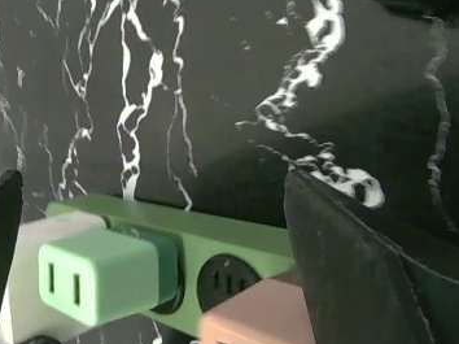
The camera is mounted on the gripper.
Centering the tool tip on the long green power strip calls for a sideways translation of 22 mm right.
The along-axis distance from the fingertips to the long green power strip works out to 17 mm.
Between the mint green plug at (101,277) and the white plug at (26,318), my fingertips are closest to the mint green plug.
